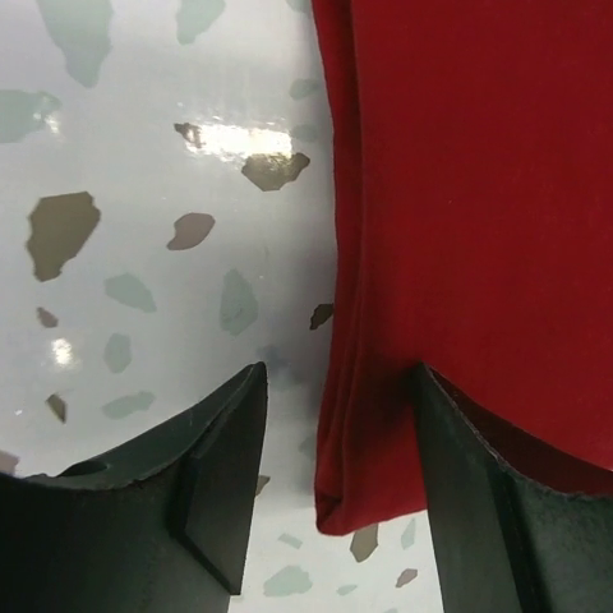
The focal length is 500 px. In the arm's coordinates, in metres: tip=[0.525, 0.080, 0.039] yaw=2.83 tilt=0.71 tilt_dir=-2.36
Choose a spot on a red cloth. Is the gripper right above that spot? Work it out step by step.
Red cloth: at (538, 153)
Where the gripper would land: (317, 355)
Gap right in the image ≈ 0.071 m
Gap up in the image ≈ 0.065 m
Image right, in the arm's axes = (cos(yaw), sin(yaw)) = (cos(2.83), sin(2.83)) = (-0.952, 0.307)
Image up, in the arm's axes = (-sin(yaw), cos(yaw)) = (-0.307, -0.952)
Move = gap right * image right + gap up * image up = 0.071 * (-0.952, 0.307) + 0.065 * (-0.307, -0.952) = (-0.088, -0.040) m
Goal = tip + move = (0.525, 0.080) + (-0.088, -0.040) = (0.437, 0.040) m
Length of the move = sqrt((-0.088)^2 + (-0.040)^2) = 0.097 m
Lined up (within 0.02 m)? 0.097 >= 0.02, so no
